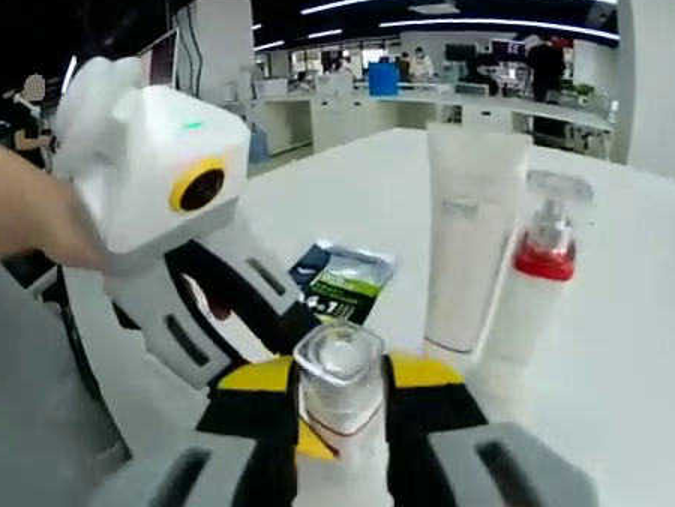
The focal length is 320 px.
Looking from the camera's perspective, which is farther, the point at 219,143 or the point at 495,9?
the point at 495,9

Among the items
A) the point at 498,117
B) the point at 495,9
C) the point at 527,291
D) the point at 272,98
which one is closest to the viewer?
the point at 527,291

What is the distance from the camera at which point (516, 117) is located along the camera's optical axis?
2.01 m

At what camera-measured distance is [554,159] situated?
721 millimetres

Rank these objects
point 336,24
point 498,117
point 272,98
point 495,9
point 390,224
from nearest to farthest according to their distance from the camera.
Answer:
point 390,224, point 498,117, point 272,98, point 495,9, point 336,24

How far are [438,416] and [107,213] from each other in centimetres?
12.3

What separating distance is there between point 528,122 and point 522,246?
3.26 m

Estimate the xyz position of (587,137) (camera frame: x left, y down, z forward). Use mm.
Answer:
(-2904, -1245, 2600)

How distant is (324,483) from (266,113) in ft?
12.47

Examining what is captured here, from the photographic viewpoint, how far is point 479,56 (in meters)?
3.87

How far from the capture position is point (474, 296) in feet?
0.61

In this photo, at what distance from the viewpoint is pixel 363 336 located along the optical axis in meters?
0.11

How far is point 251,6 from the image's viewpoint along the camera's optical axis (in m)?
3.59

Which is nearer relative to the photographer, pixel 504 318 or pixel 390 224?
pixel 504 318

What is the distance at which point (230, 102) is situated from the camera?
12.063 feet

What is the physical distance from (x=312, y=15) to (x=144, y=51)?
5.21 meters

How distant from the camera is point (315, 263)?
38.0 centimetres

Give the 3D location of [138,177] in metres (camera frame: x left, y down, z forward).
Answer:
(0.067, -0.023, 0.088)

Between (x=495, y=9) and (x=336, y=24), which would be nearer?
(x=495, y=9)

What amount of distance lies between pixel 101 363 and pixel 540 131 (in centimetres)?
342.9

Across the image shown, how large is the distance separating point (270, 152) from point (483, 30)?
4.18m

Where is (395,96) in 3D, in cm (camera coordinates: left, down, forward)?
(-51.0, -136.9, 248.8)

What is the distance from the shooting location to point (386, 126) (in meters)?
2.72
